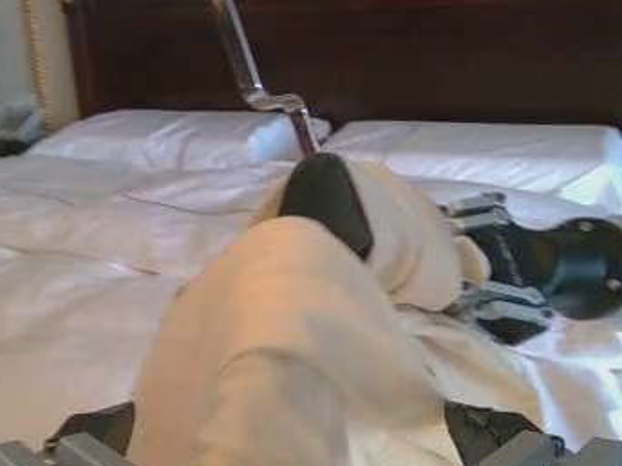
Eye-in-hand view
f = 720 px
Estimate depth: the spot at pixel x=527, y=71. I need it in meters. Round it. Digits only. 1.9
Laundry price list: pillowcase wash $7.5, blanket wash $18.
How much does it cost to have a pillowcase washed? Washing a pillowcase costs $7.5.
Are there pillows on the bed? Yes, there are white pillows on the bed.
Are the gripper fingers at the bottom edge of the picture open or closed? The gripper is open, with its fingers spread wide apart.
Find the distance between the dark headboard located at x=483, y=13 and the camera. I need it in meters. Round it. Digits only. 1.9
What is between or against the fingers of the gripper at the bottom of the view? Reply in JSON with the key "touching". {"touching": "beige cloth"}
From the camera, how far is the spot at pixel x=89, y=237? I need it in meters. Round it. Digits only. 1.3
